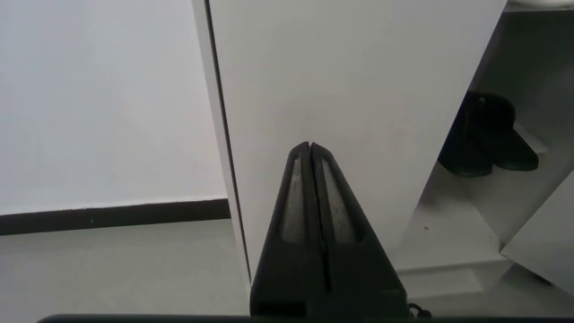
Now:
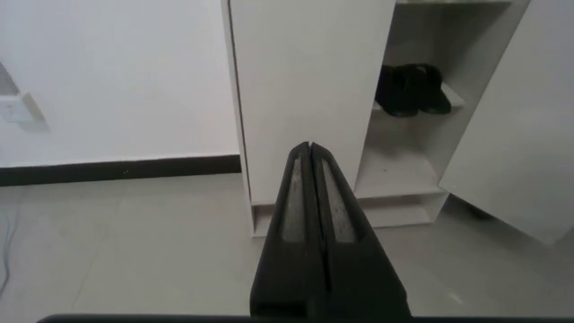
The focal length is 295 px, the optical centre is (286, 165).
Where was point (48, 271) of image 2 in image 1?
out of view
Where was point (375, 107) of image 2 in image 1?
hidden
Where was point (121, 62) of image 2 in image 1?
[69, 89]
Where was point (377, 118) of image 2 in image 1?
hidden
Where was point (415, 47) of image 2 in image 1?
hidden
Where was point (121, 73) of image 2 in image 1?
[71, 103]
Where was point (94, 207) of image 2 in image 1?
[47, 270]
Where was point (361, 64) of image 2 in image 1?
[426, 112]
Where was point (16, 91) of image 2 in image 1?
out of view
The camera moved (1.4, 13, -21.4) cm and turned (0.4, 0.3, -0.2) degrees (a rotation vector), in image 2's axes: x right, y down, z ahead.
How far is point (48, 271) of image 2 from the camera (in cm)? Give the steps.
In image 1: out of view, so can't triangulate
Depth by eye ≈ 79.6 cm
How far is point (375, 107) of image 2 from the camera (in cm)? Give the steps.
In image 1: hidden, so can't triangulate
Depth by eye ≈ 70.4 cm
